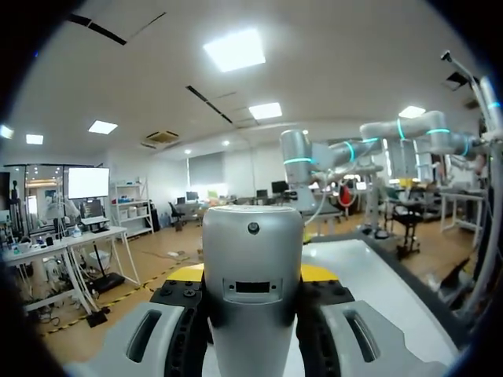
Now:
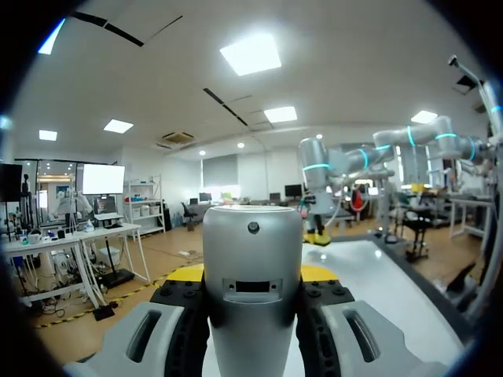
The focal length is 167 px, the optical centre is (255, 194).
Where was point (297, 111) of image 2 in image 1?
[281, 107]
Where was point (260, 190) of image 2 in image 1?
[247, 187]
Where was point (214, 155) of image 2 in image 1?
[199, 154]
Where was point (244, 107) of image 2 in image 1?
[228, 104]
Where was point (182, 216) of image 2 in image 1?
[170, 216]
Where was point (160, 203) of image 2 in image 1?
[147, 204]
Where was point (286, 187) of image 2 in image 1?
[273, 183]
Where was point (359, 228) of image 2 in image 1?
[348, 224]
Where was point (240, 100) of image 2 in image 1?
[224, 97]
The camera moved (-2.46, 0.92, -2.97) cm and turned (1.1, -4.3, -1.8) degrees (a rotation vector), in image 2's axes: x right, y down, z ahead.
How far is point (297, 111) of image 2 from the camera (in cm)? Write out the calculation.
Match in image 1: (281, 107)
Lens distortion: too large to triangulate
Estimated depth ≈ 304.4 cm
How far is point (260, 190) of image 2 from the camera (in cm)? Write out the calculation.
Match in image 1: (247, 187)
Lens distortion: small
Without the rotation = (247, 187) rotated by (-1.1, 4.3, 1.8) degrees = (260, 190)
Disparity in x = 260 − 260 = 0 px, too small to triangulate
Estimated depth ≈ 533.3 cm
